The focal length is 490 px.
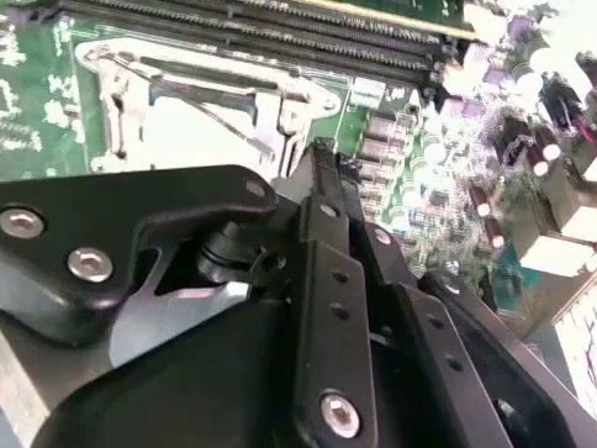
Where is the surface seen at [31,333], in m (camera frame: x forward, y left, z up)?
(0.069, 0.038, -0.016)

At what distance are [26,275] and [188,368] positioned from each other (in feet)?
0.08

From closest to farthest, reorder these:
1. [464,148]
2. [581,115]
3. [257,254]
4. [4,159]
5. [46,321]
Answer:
[46,321] → [257,254] → [581,115] → [464,148] → [4,159]

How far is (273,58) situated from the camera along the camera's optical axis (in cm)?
17.5

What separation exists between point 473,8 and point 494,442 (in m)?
0.12

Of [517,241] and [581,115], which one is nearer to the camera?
[581,115]

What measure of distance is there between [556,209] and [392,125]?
0.07 meters

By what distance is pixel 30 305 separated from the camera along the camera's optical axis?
67 millimetres

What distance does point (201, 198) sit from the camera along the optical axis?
0.10 meters

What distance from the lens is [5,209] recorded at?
0.07 m

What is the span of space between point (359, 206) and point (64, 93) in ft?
0.45

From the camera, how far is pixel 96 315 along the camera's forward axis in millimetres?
68

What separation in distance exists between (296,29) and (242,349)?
12.6 cm

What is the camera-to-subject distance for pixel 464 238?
0.23 metres

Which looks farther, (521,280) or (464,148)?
(521,280)

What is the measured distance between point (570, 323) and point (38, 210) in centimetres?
20.6

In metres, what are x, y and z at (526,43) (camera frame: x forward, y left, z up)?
(0.166, -0.078, 0.061)

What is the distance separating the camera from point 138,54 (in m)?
0.18

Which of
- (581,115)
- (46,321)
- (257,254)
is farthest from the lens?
(581,115)

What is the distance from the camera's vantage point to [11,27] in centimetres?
17.7

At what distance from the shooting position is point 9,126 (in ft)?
0.69

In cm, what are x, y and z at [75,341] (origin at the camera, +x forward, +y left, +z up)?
(7.0, 3.2, -1.7)

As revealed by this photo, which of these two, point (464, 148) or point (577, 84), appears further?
point (464, 148)
